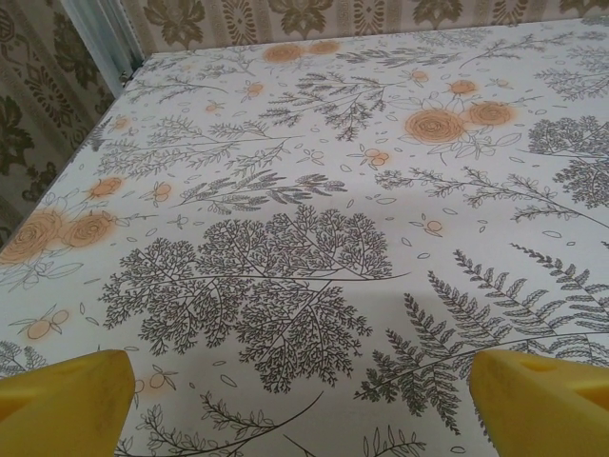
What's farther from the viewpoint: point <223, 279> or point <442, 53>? point <442, 53>
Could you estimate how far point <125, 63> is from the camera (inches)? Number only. 16.9
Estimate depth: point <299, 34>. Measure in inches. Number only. 15.5
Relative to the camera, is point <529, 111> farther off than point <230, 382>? Yes
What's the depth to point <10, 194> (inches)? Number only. 12.4
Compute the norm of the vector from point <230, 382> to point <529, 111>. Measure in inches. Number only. 10.3
